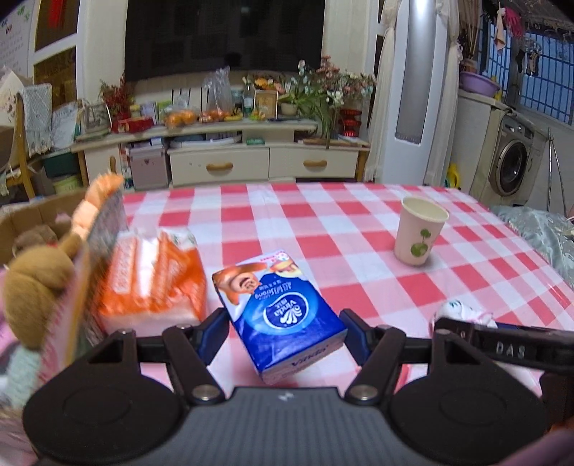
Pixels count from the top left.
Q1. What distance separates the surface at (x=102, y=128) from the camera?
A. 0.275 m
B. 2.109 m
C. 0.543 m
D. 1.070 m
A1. D

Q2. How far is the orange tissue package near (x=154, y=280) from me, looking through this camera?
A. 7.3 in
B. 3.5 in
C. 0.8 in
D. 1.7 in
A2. A

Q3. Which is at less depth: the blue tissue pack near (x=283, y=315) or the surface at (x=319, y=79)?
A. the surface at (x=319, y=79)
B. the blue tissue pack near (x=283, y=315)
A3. B

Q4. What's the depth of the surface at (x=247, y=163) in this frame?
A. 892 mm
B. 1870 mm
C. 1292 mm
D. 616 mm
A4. C

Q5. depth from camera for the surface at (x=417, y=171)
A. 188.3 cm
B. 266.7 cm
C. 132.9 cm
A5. C

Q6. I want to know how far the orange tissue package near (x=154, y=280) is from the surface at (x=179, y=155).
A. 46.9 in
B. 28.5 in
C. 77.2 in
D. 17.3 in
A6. A

